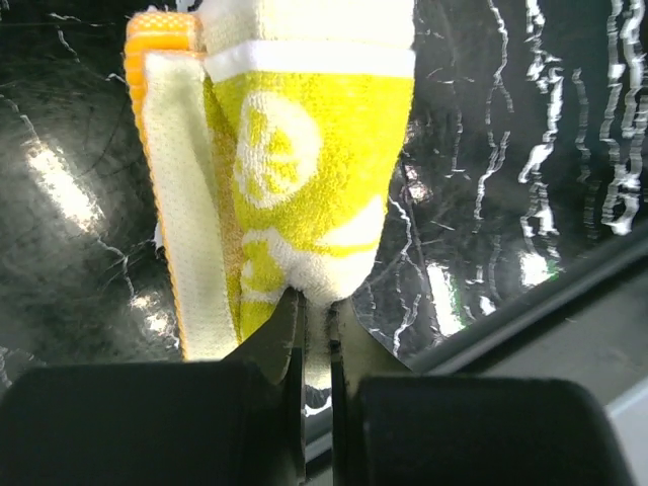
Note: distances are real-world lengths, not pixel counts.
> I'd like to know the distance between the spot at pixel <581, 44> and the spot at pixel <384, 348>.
Close to 0.183 meters.
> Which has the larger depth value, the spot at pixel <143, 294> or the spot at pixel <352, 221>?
The spot at pixel <143, 294> is further away.
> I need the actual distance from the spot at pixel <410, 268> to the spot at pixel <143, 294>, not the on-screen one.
That's roughly 0.119 meters.
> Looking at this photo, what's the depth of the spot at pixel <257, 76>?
Around 0.097 meters.
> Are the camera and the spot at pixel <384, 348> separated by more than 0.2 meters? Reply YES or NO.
NO
